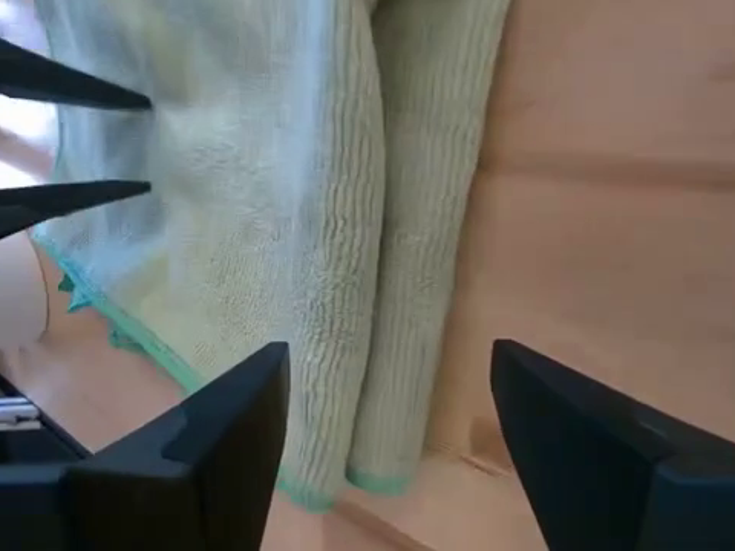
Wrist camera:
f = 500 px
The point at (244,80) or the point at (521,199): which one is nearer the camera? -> The point at (521,199).
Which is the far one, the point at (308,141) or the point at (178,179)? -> The point at (178,179).
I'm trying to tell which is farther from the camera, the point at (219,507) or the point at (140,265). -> The point at (140,265).
